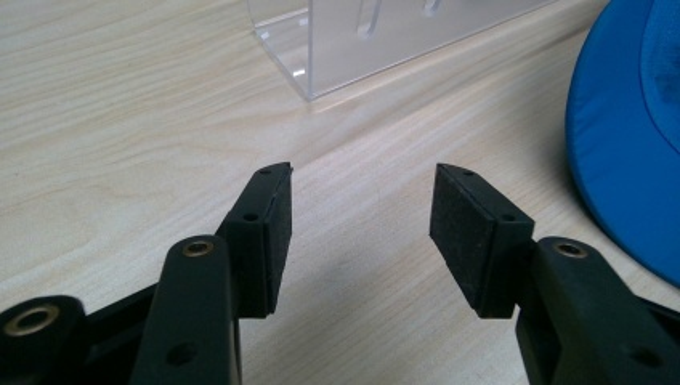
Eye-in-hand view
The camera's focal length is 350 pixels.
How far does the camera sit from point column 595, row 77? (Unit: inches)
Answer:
I'd say 5.8 inches.
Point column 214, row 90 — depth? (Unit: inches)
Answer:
Its depth is about 6.9 inches.
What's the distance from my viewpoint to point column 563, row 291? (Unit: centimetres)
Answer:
Approximately 6.0 centimetres.
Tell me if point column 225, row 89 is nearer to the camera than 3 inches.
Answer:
no
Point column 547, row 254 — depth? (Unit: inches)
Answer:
Its depth is about 2.8 inches.
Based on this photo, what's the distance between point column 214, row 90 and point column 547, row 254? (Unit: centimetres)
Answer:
Approximately 16.2 centimetres.
